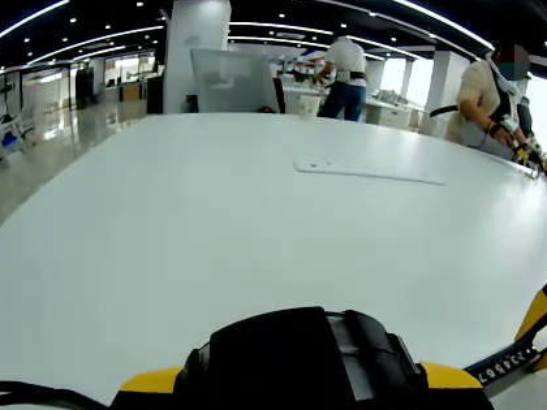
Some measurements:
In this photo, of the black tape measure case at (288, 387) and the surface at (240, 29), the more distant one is the surface at (240, 29).
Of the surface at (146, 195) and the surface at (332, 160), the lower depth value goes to the surface at (146, 195).
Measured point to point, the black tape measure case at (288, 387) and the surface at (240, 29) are 7633 mm apart.
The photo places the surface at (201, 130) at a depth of 746 mm.
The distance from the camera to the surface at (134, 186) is 391 mm.
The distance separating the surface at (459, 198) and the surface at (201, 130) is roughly 664 mm.
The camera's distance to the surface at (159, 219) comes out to 306 mm.
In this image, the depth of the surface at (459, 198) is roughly 428 mm.
